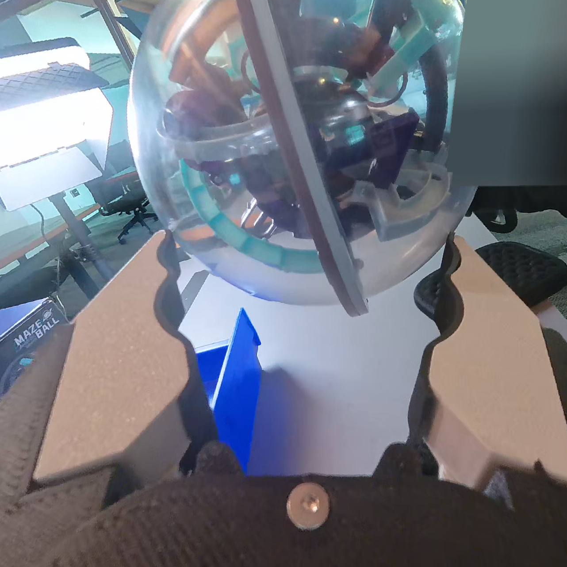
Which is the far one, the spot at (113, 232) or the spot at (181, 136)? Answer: spot at (113, 232)
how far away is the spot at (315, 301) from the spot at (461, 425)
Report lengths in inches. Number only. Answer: 2.6
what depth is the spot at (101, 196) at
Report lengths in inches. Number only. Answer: 157.1
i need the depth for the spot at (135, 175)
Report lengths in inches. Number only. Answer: 133.1
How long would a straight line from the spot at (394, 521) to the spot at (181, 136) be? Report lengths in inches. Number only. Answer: 4.2
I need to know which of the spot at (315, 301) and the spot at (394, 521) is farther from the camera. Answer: spot at (315, 301)
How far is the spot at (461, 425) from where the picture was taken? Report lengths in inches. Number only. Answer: 2.5
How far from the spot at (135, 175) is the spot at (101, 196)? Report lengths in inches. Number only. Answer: 33.4
